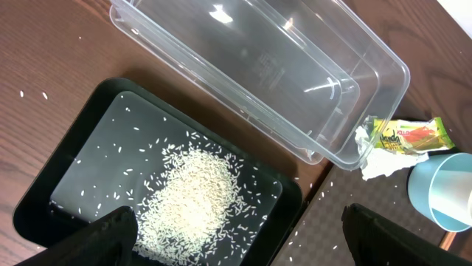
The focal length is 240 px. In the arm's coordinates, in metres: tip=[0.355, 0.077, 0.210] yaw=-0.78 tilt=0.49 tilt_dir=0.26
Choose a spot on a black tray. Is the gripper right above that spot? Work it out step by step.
Black tray: at (48, 219)
Where the gripper would land: (192, 154)
Gap right in the picture ≈ -0.159 m
Gap up in the picture ≈ -0.069 m
Picture right, in the arm's axes = (cos(yaw), sin(yaw)) = (cos(-0.78), sin(-0.78)) = (0.711, -0.703)
Picture up, in the arm's axes = (-sin(yaw), cos(yaw)) = (0.703, 0.711)
Move = gap right × picture right + gap up × picture up = -0.159 × (0.711, -0.703) + (-0.069) × (0.703, 0.711) = (-0.162, 0.063) m
New position = tip + move = (0.355, 0.077) + (-0.162, 0.063) = (0.193, 0.140) m
Length of the move = √((-0.162)² + 0.063²) = 0.174 m
Lined up (within 0.02 m)? 0.174 ≥ 0.02, so no
